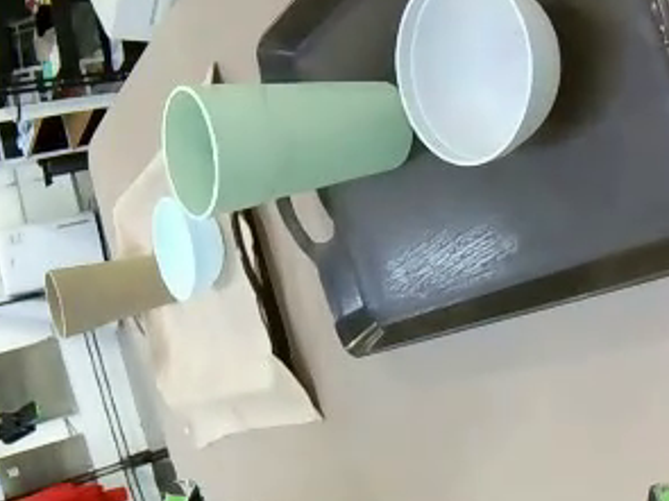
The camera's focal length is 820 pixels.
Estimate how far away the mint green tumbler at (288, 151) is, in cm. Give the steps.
Real size ≈ 7.0 cm
Endpoints: (281, 84), (293, 193)
Size in the image = sqrt((293 - 281)^2 + (193 - 84)^2) = 110 px
Depth = focal length * real size / size in the image = 820 * 7.0 / 110 = 52.2 cm
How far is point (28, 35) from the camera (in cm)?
301.6
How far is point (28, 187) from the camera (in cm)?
434.6
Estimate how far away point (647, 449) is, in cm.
48.1
